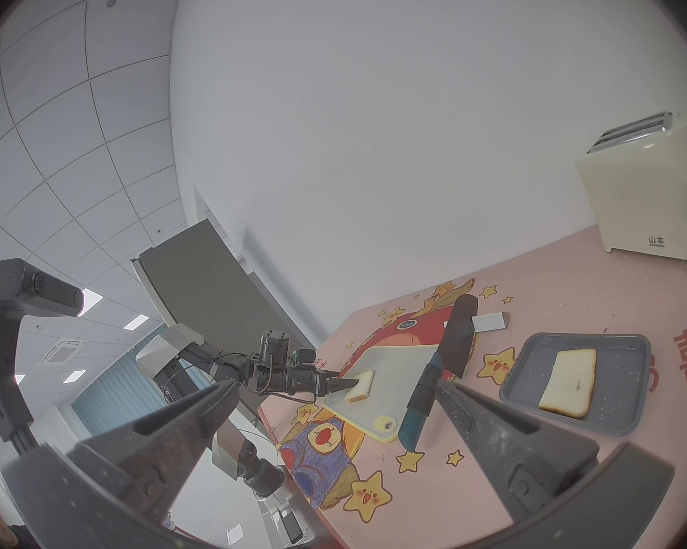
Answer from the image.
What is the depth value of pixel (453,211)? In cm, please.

The distance from the camera to pixel (453,211) is 45.8 centimeters.

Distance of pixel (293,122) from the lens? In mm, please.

In this image, the depth of pixel (293,122) is roughly 604 millimeters.

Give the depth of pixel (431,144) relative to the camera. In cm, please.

Relative to the camera, pixel (431,144) sits at a depth of 40.7 centimeters.

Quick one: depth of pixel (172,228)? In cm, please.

The depth of pixel (172,228) is 231.0 centimeters.

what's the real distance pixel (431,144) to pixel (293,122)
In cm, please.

Taking depth into account, pixel (431,144) and pixel (293,122) are 46.5 centimeters apart.

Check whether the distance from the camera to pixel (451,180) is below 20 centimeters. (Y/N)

N

